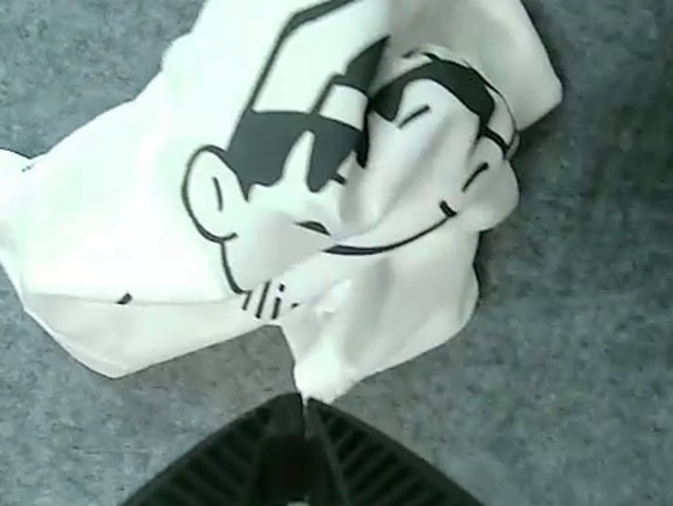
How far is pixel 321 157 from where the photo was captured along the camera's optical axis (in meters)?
0.18

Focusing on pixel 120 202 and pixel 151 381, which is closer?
pixel 120 202

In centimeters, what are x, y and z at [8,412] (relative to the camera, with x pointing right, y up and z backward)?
(-14.0, -6.8, -29.8)

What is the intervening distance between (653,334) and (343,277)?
0.362ft

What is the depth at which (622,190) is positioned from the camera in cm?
24.3

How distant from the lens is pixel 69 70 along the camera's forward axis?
0.29 m

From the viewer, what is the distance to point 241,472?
0.11 m

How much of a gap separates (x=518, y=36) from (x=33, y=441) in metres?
0.25

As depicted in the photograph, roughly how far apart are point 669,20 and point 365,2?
0.12 m

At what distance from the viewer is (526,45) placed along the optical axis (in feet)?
0.75

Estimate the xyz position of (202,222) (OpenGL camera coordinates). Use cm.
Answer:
(-3.9, 0.9, -20.4)

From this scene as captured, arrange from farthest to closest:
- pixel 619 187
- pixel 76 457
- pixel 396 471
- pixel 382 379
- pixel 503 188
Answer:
pixel 76 457 → pixel 382 379 → pixel 619 187 → pixel 503 188 → pixel 396 471

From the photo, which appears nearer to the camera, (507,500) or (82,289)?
(82,289)

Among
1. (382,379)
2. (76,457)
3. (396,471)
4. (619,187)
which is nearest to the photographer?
(396,471)

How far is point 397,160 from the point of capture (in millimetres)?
184

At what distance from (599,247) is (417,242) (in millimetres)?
65

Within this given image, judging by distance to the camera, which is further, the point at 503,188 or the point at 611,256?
the point at 611,256

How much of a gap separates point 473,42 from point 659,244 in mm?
94

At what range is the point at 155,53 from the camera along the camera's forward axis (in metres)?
0.28

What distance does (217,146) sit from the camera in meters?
0.19

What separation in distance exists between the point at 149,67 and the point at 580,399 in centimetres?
20.6

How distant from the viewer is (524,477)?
25.3 centimetres

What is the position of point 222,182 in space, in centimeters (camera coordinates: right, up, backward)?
(-3.1, 1.9, -19.4)
